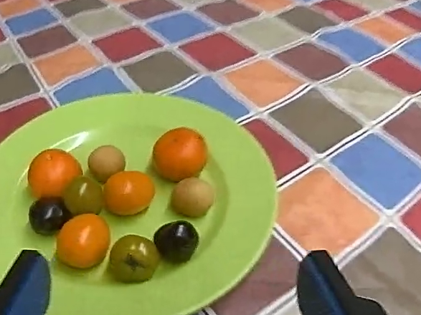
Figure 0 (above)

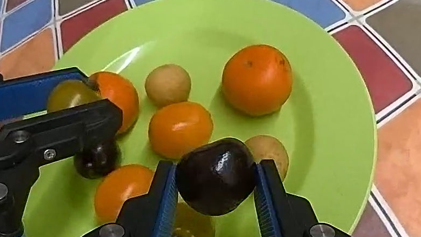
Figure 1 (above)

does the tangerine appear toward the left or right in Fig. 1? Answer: left
